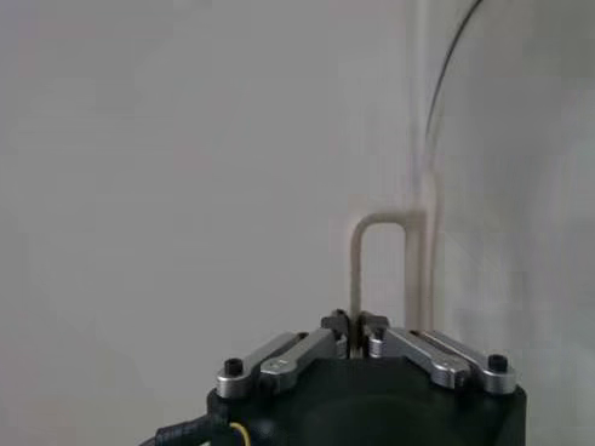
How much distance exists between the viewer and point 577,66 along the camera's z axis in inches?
6.18

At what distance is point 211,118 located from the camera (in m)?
0.483

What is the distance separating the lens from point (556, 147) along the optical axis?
174 millimetres

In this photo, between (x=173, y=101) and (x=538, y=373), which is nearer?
(x=538, y=373)

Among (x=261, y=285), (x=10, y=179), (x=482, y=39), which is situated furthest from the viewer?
(x=10, y=179)

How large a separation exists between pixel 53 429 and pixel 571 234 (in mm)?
670

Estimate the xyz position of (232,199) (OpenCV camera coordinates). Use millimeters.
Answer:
(-77, -28, 486)

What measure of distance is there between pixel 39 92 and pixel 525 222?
22.76 inches

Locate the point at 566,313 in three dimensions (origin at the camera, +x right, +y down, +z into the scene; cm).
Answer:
(12.3, 4.1, 17.2)

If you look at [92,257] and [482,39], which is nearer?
[482,39]

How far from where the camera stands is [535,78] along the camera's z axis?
0.620 feet

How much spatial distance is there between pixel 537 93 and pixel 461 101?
107 millimetres

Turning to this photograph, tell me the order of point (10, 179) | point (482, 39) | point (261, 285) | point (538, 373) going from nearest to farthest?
1. point (538, 373)
2. point (482, 39)
3. point (261, 285)
4. point (10, 179)

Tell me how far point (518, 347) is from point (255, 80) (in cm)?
38.7

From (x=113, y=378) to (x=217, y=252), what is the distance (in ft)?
0.754

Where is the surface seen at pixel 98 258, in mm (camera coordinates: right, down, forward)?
(-252, 46, 528)

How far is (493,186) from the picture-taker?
0.241m

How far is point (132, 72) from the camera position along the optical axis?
49.9cm

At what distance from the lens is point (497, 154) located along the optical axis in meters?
0.235

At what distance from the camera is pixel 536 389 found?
0.199m

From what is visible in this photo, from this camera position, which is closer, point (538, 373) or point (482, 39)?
point (538, 373)

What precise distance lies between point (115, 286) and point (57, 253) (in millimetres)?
92

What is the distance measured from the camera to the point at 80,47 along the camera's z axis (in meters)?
0.515
